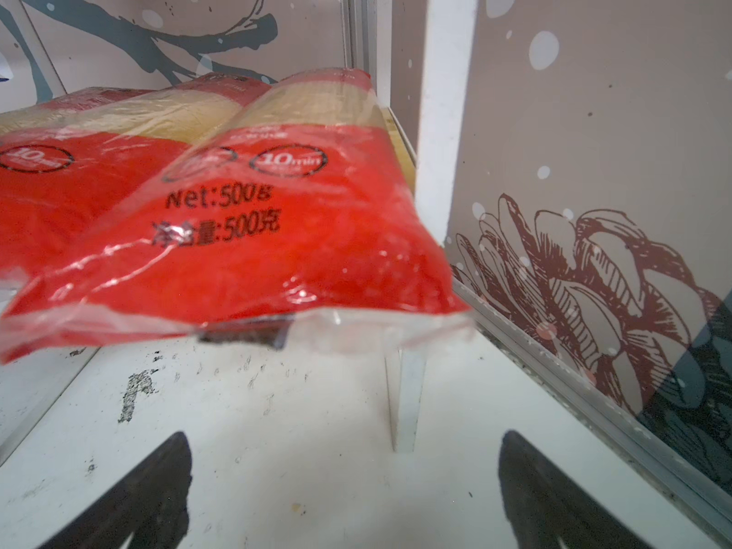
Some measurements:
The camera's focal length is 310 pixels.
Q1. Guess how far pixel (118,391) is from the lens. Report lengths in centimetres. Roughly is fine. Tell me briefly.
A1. It's about 24 cm away.

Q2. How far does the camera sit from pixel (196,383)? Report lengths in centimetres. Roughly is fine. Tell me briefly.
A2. Approximately 25 cm.

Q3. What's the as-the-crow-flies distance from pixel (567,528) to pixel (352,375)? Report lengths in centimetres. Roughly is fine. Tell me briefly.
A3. Around 19 cm.

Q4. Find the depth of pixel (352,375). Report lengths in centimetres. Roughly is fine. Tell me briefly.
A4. It's roughly 25 cm from the lens.

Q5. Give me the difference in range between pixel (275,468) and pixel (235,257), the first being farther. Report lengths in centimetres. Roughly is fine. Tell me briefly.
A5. It's 14 cm deeper.

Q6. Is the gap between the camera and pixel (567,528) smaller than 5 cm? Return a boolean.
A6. False

